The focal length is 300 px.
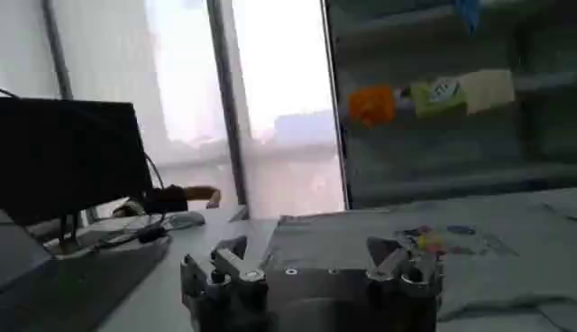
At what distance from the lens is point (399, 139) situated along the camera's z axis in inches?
62.85

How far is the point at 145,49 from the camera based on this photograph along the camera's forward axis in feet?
6.553

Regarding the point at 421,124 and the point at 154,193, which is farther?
the point at 154,193

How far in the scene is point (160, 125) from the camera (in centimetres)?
206.1

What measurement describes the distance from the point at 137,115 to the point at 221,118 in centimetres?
62.0

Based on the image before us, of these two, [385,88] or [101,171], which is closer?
[101,171]

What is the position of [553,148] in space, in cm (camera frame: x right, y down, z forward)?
(118.2, -9.5, 132.2)

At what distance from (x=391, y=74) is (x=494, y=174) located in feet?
2.328

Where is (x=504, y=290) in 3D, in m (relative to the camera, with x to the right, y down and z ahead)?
(0.255, 0.144, 0.350)

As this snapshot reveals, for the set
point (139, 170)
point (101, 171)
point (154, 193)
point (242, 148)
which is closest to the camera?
point (101, 171)

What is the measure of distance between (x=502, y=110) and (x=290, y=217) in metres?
1.383

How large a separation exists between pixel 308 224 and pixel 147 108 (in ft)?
5.855

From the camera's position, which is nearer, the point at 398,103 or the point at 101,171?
the point at 101,171

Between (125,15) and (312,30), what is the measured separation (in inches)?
50.18

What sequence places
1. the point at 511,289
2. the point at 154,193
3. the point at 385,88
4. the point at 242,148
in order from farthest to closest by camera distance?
the point at 242,148, the point at 154,193, the point at 385,88, the point at 511,289

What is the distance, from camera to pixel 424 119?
5.131 feet

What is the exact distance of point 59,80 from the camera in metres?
2.091

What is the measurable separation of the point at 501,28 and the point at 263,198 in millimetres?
1593

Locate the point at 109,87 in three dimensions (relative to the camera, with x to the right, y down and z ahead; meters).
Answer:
(-1.266, -0.581, 2.076)

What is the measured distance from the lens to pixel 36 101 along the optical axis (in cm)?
78.4

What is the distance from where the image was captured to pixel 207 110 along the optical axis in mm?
1991

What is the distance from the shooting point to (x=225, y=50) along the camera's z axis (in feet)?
6.254

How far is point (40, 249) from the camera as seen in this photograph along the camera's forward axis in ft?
2.107
